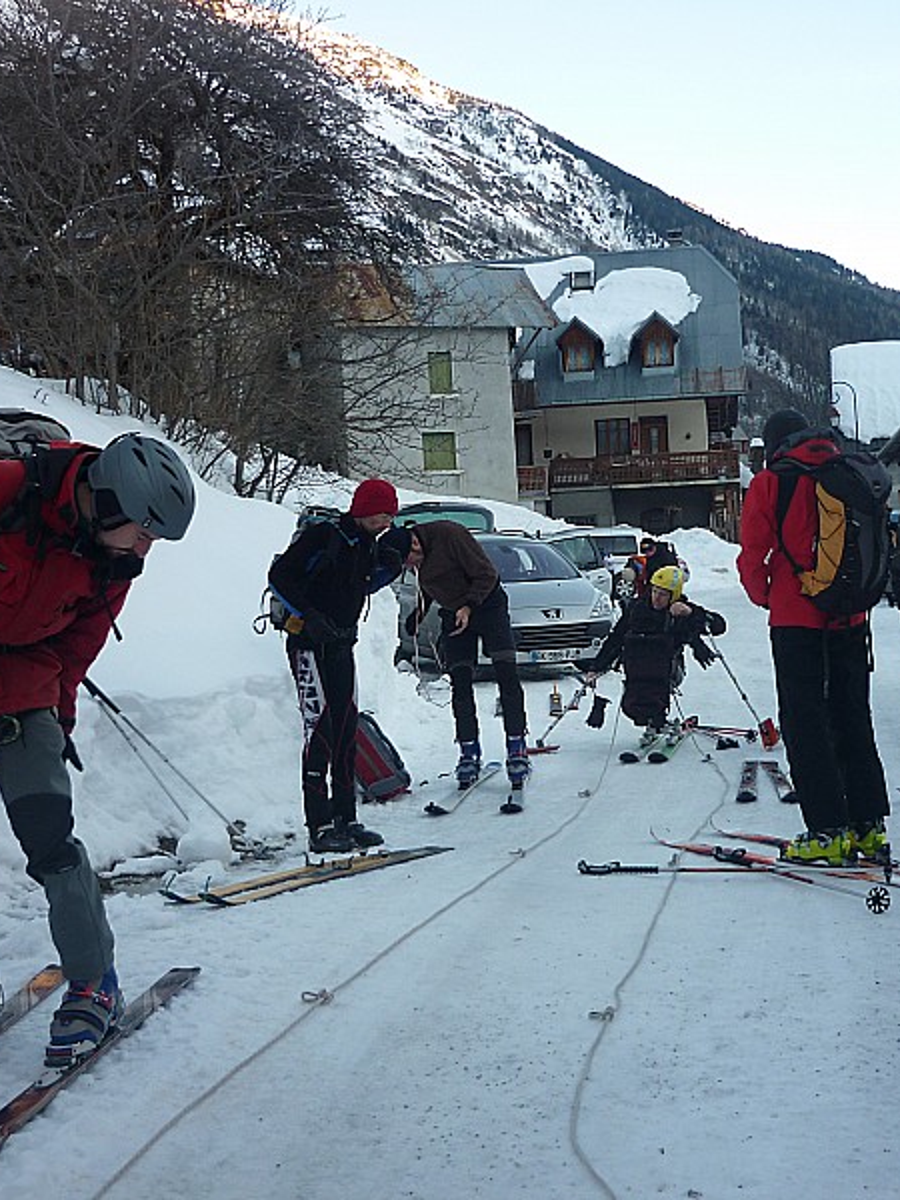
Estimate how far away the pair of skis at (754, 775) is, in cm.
846.1
